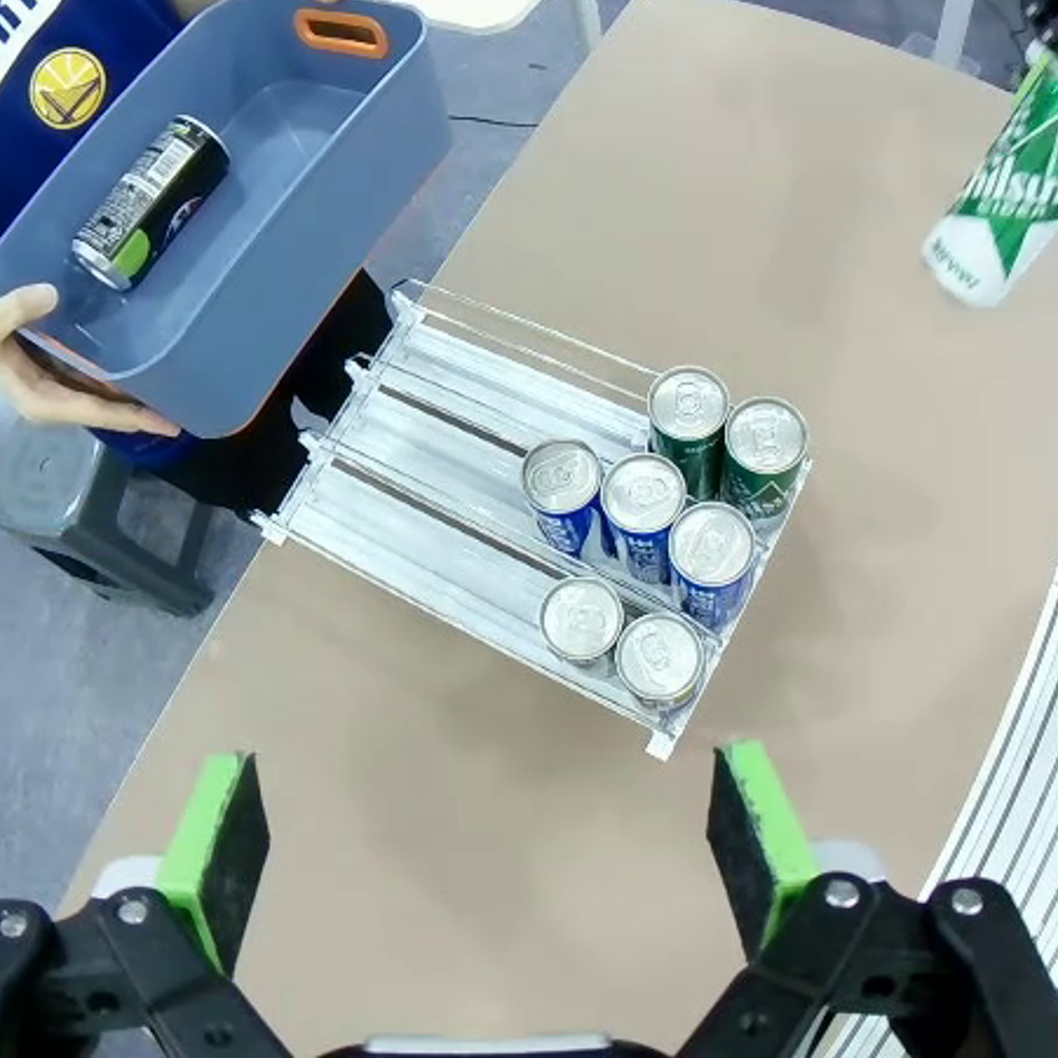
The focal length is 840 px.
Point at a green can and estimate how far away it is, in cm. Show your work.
Pixel: (763, 430)
Edges: (723, 454), (803, 462)
Size in pixels = √((803 - 723)² + (462 - 454)²) = 80 px
Actual size ≈ 5.0 cm
Distance from the camera = focal length · actual size / size in pixels = 840 · 5.0 / 80 = 52.5 cm
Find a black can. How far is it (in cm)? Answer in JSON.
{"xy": [170, 179], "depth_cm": 50.5}
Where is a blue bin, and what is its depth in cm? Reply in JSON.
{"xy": [322, 97], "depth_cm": 58.2}
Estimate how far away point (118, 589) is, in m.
1.702
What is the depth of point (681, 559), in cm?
48.3
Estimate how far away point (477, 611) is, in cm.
64.5
